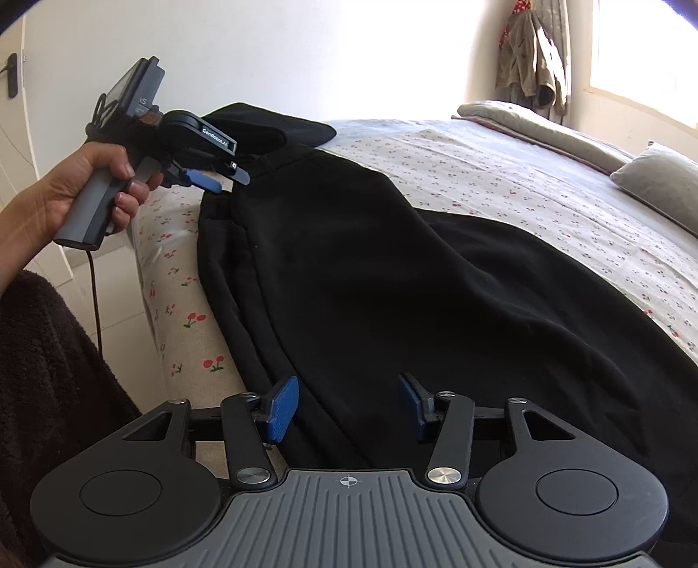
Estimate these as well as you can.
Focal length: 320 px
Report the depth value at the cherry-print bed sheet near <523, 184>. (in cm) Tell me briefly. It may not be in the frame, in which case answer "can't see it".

The depth is 50.6 cm.

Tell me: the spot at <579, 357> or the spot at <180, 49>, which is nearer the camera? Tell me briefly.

That would be the spot at <579, 357>.

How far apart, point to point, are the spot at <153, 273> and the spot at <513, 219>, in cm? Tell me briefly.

Straight line: 42.3 cm.

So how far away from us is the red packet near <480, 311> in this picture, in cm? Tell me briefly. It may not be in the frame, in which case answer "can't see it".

can't see it

